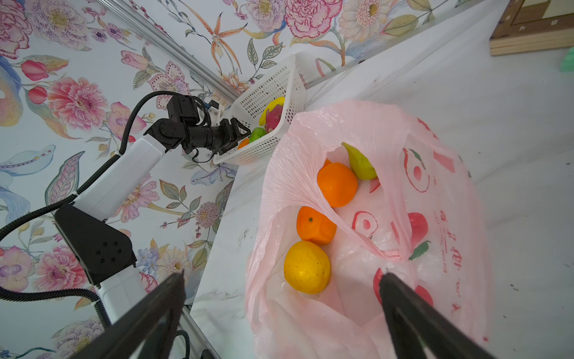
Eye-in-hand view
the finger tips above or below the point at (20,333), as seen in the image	above
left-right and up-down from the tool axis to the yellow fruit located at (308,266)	0.043 m to the right, then 0.187 m down
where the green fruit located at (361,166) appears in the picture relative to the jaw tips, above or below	above
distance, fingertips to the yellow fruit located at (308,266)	0.255 m
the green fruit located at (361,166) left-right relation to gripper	right
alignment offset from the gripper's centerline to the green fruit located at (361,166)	0.134 m to the right, then 0.054 m down
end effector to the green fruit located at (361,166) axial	0.245 m
